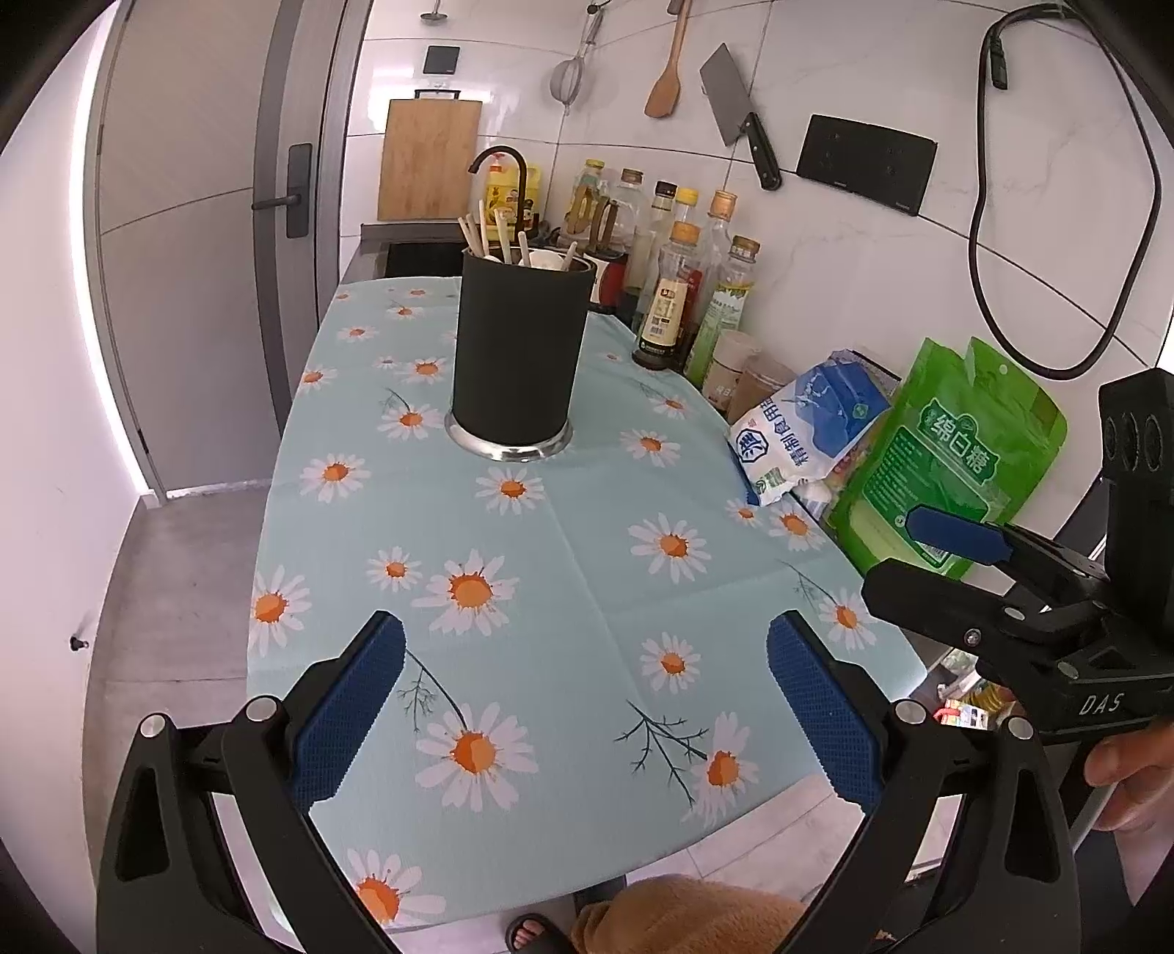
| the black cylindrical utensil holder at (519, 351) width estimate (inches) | 4.0 |
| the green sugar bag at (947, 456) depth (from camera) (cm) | 29.1 |
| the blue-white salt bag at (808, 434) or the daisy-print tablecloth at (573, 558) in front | daisy-print tablecloth |
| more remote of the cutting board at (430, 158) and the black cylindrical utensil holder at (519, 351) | cutting board |
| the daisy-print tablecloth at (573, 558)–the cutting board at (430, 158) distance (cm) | 119.0 |
